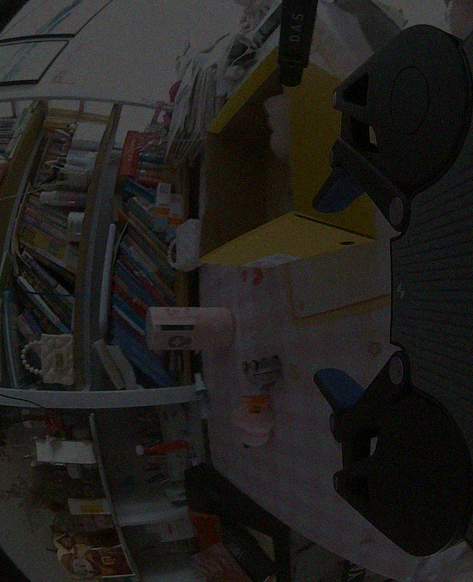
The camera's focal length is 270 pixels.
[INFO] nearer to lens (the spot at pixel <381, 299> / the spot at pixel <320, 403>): the spot at pixel <381, 299>
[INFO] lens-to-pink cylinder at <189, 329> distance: 49.8 centimetres
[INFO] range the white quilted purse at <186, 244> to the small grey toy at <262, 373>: 42.9 centimetres
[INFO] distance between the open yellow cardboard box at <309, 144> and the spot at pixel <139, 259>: 66.4 centimetres
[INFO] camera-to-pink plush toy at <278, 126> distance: 33.0 centimetres
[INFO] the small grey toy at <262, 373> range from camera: 39.5 centimetres
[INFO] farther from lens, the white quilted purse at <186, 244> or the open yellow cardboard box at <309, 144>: the white quilted purse
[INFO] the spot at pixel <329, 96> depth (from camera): 26.2 centimetres
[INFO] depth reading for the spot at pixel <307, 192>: 22.0 centimetres
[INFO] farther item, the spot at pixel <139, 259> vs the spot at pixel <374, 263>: the spot at pixel <139, 259>
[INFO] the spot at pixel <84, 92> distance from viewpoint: 63.7 centimetres
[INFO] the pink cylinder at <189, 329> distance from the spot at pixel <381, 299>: 34.9 centimetres
